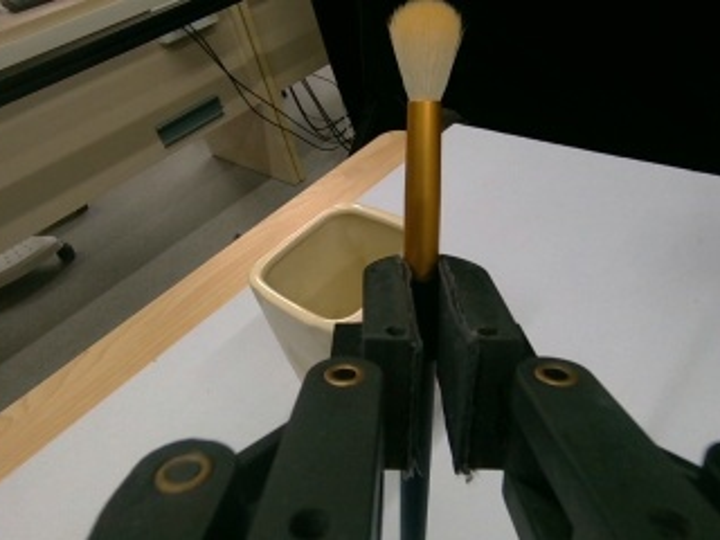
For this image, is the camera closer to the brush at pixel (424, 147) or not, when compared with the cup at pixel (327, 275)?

yes

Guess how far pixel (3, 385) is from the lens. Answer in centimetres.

Somewhere near 131.6 cm.

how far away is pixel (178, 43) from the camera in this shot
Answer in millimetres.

That's 1277 mm.

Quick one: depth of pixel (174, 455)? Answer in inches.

Maybe 2.4 in.

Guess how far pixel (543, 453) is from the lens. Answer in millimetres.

Around 62 mm.

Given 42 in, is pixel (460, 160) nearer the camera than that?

yes

